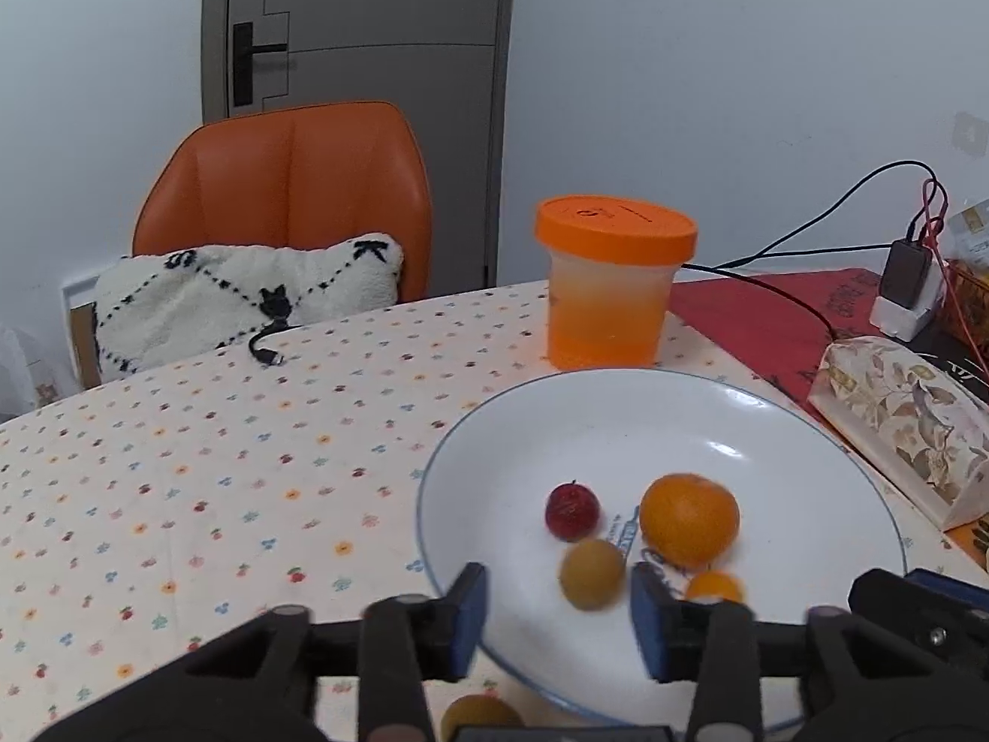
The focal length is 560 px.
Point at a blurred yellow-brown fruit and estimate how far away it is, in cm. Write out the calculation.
Location: (592, 574)
Endpoints: (592, 538), (592, 610)
Size in the image = 610 - 538 = 72 px
Actual size ≈ 2.8 cm
Depth = focal length * actual size / size in the image = 560 * 2.8 / 72 = 21.8 cm
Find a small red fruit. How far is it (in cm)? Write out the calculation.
Location: (571, 511)
Endpoints: (544, 512), (601, 512)
Size in the image = 601 - 544 = 57 px
Actual size ≈ 2.4 cm
Depth = focal length * actual size / size in the image = 560 * 2.4 / 57 = 23.6 cm
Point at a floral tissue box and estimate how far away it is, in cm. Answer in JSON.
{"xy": [913, 423], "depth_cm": 27.5}
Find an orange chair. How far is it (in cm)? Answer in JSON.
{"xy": [290, 190], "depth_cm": 69.3}
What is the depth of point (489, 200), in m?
1.621
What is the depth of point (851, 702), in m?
0.061
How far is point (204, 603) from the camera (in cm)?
19.5
